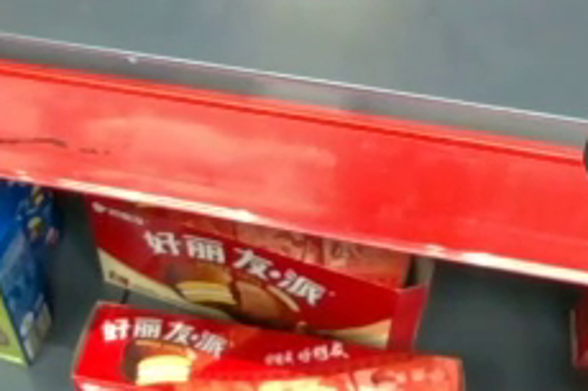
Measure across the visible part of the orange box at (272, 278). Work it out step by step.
Actual size ≈ 25.2 cm
Opposite edges: (98, 246), (422, 306)
Apparent size = √((422 − 98)² + (306 − 246)²) = 330 px
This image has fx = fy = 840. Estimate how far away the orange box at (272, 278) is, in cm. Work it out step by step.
Depth = focal length × actual size ÷ apparent size = 840 × 25.2 ÷ 330 = 64.1 cm
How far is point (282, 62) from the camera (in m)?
0.273
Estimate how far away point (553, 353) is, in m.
0.638
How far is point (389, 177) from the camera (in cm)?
26.3
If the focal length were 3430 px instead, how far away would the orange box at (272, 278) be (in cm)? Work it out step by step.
Depth = focal length × actual size ÷ apparent size = 3430 × 25.2 ÷ 330 = 261.9 cm
